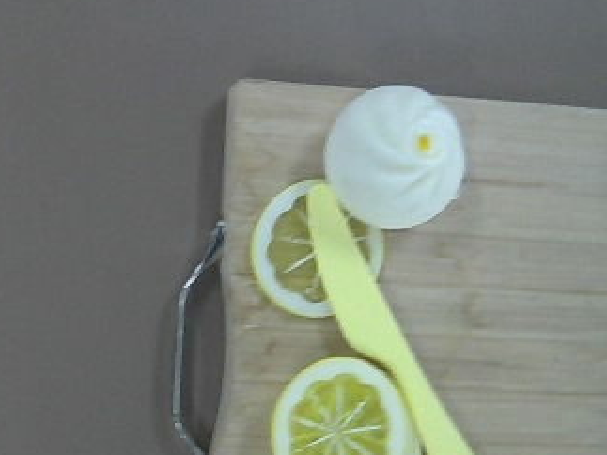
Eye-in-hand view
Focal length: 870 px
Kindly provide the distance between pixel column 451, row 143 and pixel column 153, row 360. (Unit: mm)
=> Somewhere around 152 millimeters.
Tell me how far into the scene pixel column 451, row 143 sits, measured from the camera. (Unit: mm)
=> Its depth is about 366 millimeters.
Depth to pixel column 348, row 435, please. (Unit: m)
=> Depth: 0.36 meters.
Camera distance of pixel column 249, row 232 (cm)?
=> It's 37 centimeters away.
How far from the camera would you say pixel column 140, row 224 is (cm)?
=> That's 37 centimeters.
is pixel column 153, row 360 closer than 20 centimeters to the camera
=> No
